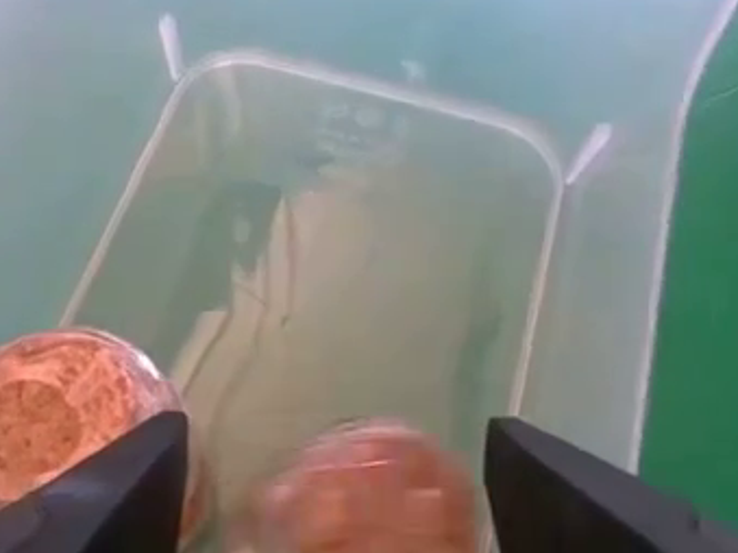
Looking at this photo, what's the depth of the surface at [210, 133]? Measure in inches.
around 7.8in
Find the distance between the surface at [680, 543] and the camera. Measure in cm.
around 6.8cm
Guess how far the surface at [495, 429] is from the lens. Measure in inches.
around 4.1in
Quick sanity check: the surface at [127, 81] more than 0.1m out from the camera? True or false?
true
